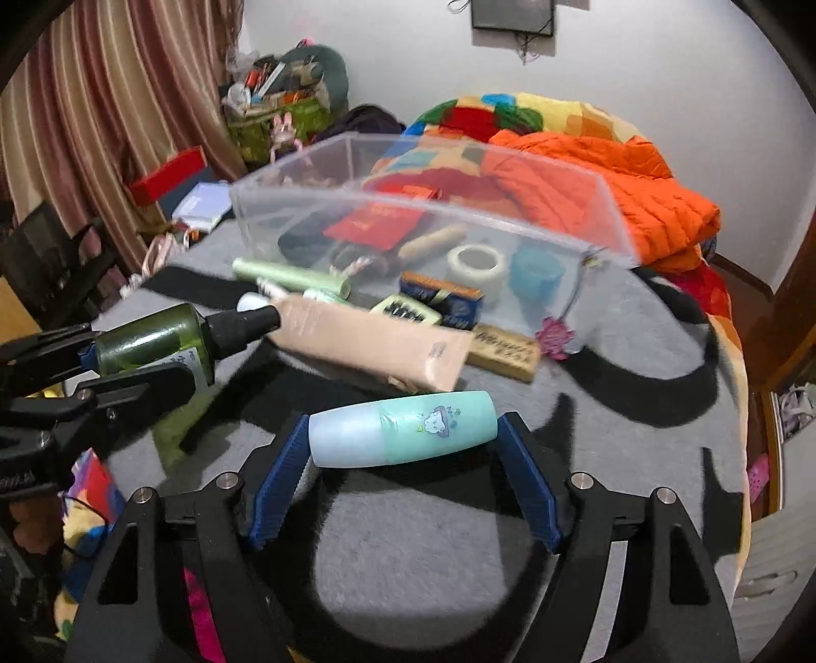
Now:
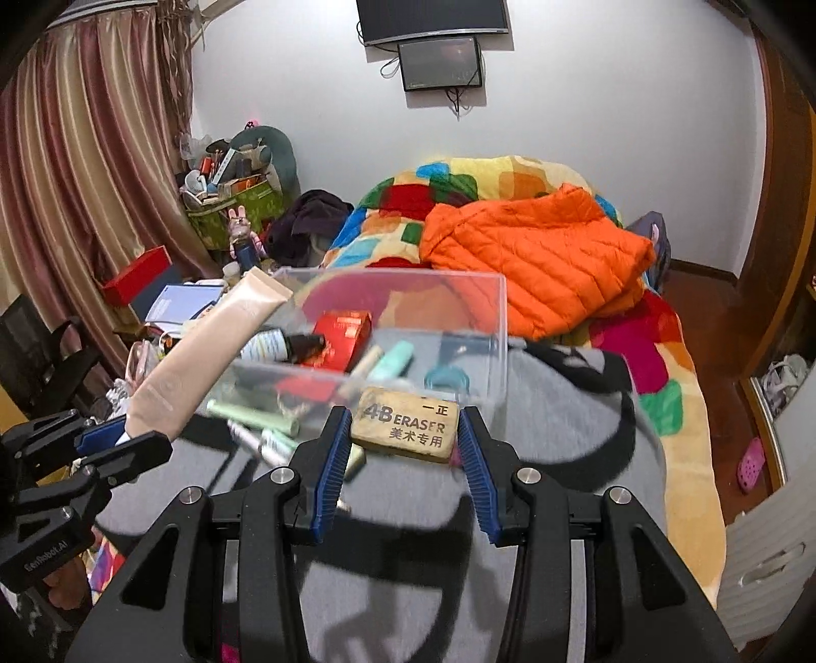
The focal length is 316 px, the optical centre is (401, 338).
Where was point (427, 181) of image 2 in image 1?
[492, 108]
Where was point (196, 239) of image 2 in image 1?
[234, 150]
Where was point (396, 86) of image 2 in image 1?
[463, 22]
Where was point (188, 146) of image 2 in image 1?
[234, 59]
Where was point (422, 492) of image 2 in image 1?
[511, 384]
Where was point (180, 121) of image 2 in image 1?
[228, 36]
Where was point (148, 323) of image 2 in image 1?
[175, 219]
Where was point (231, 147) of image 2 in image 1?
[281, 62]
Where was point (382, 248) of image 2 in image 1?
[441, 159]
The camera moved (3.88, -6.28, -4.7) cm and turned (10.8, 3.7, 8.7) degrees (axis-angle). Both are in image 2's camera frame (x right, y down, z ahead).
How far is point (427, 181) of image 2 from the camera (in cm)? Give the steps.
Match in image 1: (492, 108)
Lens distortion: too large to triangulate
Depth ~ 82.9 cm
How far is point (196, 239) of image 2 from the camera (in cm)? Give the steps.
Match in image 1: (234, 150)
Lens distortion: too large to triangulate
Depth ~ 162.1 cm
